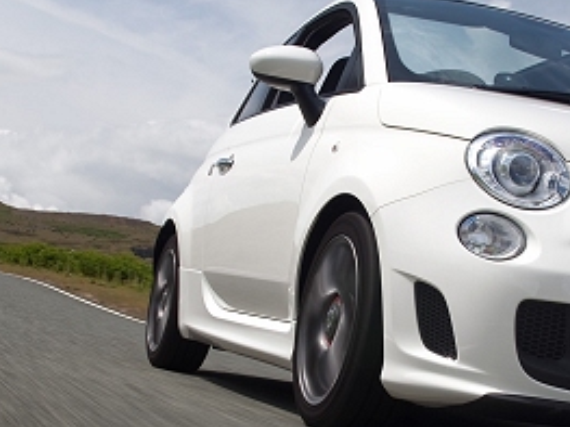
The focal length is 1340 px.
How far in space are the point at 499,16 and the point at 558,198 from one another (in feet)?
6.22

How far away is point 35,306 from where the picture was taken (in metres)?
12.4

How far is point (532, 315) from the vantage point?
3.84 meters

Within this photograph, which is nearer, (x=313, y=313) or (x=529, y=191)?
(x=529, y=191)

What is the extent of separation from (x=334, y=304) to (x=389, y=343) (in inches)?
21.8

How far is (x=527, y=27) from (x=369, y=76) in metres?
1.01

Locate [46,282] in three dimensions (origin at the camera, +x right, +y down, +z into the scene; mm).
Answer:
(-3944, 1167, 23002)

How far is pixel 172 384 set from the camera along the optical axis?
19.8 feet

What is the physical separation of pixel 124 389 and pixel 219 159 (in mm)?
1610

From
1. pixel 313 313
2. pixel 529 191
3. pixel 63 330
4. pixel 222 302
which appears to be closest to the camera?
pixel 529 191

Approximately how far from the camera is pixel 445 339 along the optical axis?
3.97 m

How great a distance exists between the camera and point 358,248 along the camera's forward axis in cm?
445

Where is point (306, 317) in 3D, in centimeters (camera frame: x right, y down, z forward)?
(8, 38, 487)

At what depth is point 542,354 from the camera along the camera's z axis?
3851 millimetres

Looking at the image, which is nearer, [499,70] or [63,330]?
[499,70]

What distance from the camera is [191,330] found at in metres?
6.54

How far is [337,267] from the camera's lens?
184 inches

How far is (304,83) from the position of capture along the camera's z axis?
5317 millimetres

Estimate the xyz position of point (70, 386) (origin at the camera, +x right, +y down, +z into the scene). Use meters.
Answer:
(-0.82, 0.67, 5.28)

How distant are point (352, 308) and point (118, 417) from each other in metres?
0.84

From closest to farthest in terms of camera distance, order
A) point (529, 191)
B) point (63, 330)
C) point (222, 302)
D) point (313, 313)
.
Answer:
point (529, 191)
point (313, 313)
point (222, 302)
point (63, 330)

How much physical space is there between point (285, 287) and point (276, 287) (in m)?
0.13

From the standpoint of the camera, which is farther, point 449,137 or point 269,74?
point 269,74
